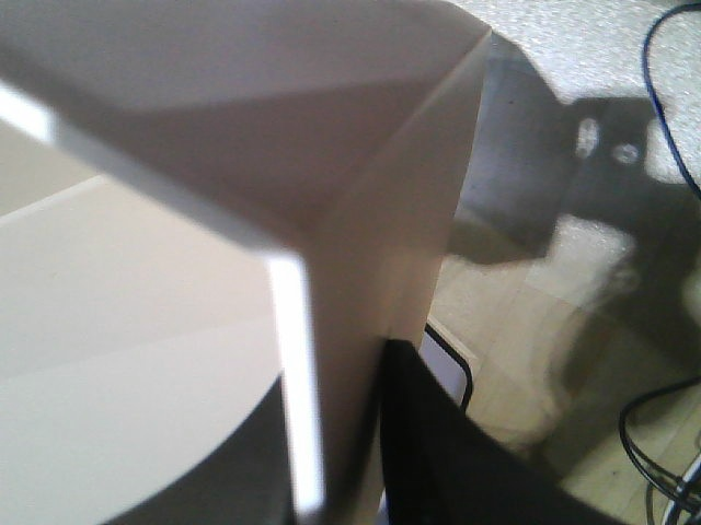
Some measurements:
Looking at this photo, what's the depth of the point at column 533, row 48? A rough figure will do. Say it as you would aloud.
sixty-two centimetres
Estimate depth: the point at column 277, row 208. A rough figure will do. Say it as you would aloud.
seven centimetres
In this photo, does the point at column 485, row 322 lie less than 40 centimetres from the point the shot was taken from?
no
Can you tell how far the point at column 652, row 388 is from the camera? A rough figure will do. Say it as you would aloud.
seventy centimetres
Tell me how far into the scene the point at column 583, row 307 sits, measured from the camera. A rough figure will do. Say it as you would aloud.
seventy-one centimetres
